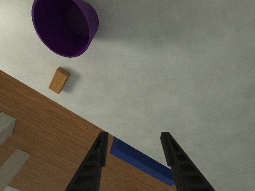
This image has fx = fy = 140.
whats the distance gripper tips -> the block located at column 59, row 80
299 mm
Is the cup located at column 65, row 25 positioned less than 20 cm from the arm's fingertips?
no
